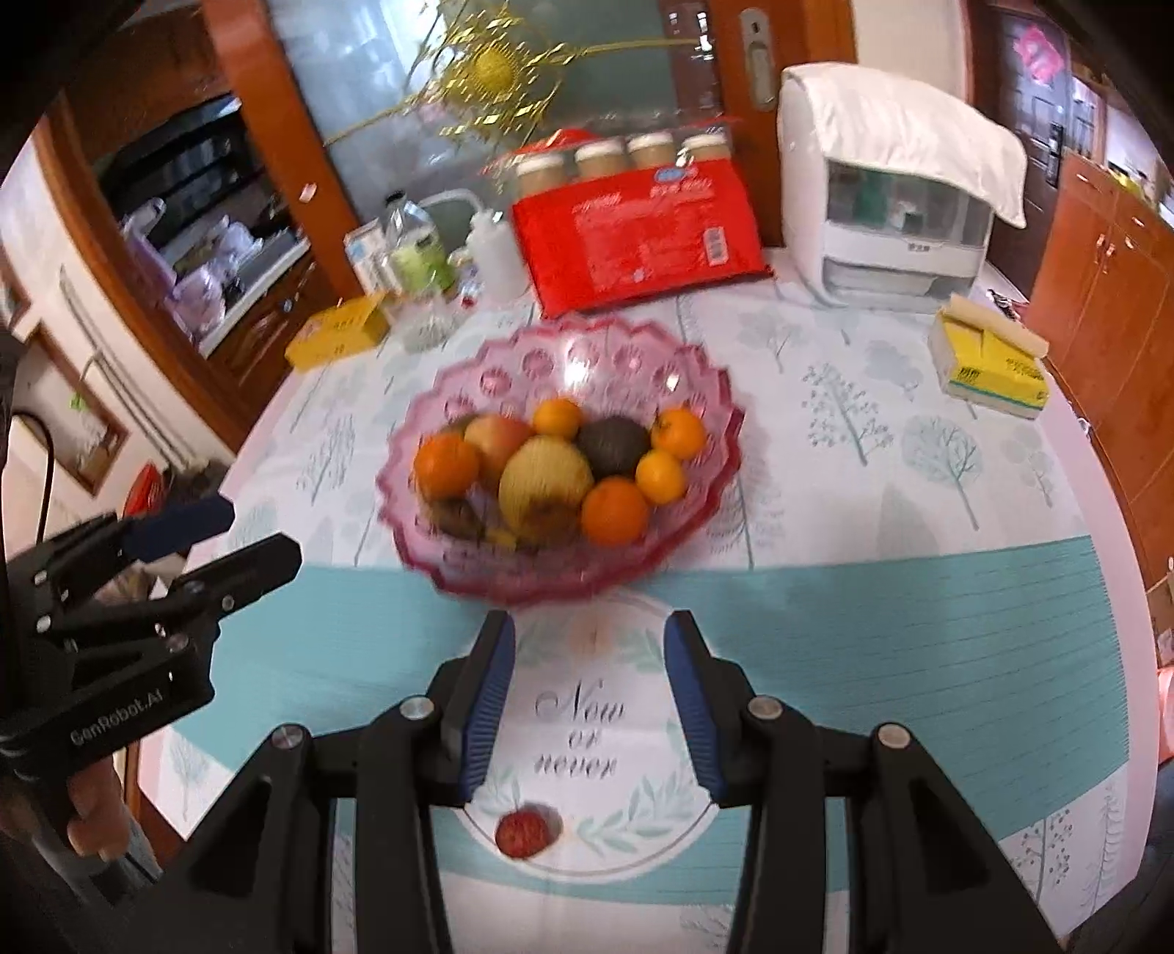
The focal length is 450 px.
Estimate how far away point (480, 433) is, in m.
0.324
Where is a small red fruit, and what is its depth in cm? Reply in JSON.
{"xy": [523, 833], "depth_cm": 20.7}
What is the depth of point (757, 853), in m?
0.044
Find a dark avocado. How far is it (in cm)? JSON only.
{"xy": [613, 445], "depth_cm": 31.2}
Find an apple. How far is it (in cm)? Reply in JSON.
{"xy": [495, 435], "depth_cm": 32.2}
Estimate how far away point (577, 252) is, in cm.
44.0
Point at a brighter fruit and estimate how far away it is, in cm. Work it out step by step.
Position in the image: (446, 465)
Edges: (446, 432), (446, 498)
Span in the image = 498 - 432 = 66 px
Actual span ≈ 4.5 cm
Distance = focal length × actual span / span in the image = 450 × 4.5 / 66 = 30.7 cm
